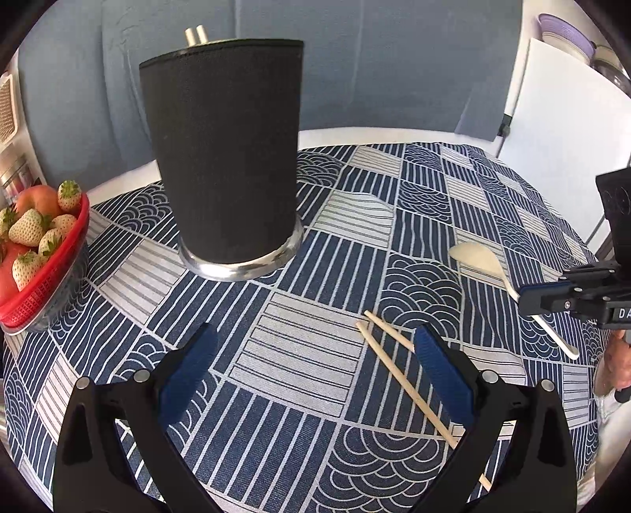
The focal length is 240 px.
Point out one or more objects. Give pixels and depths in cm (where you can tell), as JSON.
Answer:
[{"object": "white board", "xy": [560, 130]}, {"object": "black utensil holder", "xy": [227, 158], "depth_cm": 11.7}]

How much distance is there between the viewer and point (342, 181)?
0.922 feet

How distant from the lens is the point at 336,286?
0.18m

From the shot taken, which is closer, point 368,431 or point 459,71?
point 368,431

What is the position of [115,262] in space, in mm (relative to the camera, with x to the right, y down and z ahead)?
(-193, 5, 177)

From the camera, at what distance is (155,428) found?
4.2 centimetres

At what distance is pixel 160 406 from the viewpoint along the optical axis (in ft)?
0.18

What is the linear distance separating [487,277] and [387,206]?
0.13 metres

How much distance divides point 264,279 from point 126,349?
12.4cm

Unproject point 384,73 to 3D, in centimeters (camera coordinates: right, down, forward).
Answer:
(12.6, -33.2, 33.5)

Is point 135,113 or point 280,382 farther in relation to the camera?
point 135,113

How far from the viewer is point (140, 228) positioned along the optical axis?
8.20 inches

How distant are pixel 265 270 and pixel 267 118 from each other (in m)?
0.11

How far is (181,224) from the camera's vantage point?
15.9 centimetres

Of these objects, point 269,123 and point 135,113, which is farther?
point 135,113

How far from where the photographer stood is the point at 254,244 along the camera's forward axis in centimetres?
17.1

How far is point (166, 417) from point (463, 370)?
0.338 feet

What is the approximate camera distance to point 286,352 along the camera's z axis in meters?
0.14
